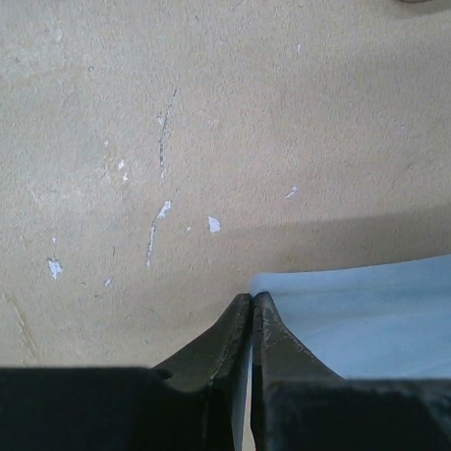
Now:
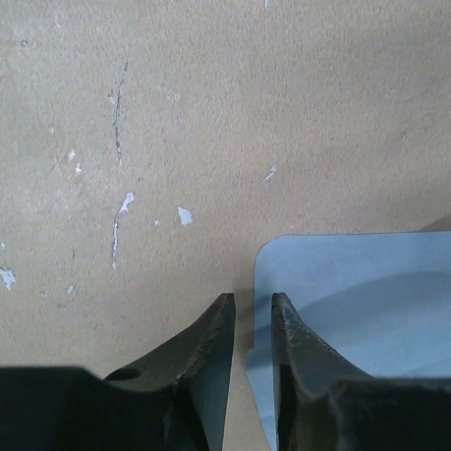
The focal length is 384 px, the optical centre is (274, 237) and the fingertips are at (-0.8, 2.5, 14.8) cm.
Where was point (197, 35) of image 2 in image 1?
[237, 70]
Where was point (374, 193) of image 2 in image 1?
[381, 215]
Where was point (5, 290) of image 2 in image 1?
[51, 279]
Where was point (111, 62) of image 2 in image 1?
[162, 88]
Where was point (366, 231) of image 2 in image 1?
[372, 248]
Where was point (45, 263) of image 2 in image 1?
[88, 258]
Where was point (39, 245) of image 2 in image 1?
[85, 241]
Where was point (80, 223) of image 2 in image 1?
[122, 225]
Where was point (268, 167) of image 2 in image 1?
[290, 187]
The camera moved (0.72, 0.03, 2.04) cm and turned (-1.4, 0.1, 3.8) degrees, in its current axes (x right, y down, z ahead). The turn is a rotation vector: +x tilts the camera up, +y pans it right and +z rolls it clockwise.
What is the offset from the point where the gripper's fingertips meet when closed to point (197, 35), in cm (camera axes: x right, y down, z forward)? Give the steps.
Match in image 1: (237, 70)
Lens distortion: small
Corrected for the turn = (237, 70) rotated by (1.4, -0.1, -3.8) degrees = (224, 62)
Disparity in x = 224 - 197 = 27 px
Pixels from centre = 224 - 274 = -50 px
Depth = (focal length * move right - pixels from centre * move ahead) / disparity = (384 * 0.72 - (-50) * 2.04) / 27 = (276.48 - (-102)) / 27 = 378.48 / 27 = 14.0 cm
Right of the camera = (x - centre x) * depth / focal length = (197 - 274) * 14.0 / 384 = -2.8 cm
Down from the camera = (y - centre y) * depth / focal length = (35 - 237) * 14.0 / 384 = -7.4 cm
Offset = (right, down, depth) - fingertips = (-2.8, -7.4, 14.0) - (-0.8, 2.5, 14.8) = (-2.0, -9.9, -0.8) cm
Between the fingers? no
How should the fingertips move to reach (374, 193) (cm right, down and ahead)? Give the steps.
Match in image 1: (381, 215)
Lens distortion: small
Corrected for the turn = (381, 215) rotated by (1.4, -0.1, -3.8) degrees = (378, 199)
Disparity in y = 199 - 193 = 6 px, too small to triangulate
Depth by eye: about 15.5 cm
Right of the camera = (x - centre x) * depth / focal length = (374 - 274) * 15.5 / 384 = 4.0 cm
Down from the camera = (y - centre y) * depth / focal length = (193 - 237) * 15.5 / 384 = -1.8 cm
Offset = (right, down, depth) - fingertips = (4.0, -1.8, 15.5) - (-0.8, 2.5, 14.8) = (4.8, -4.3, 0.7) cm
Between the fingers? no
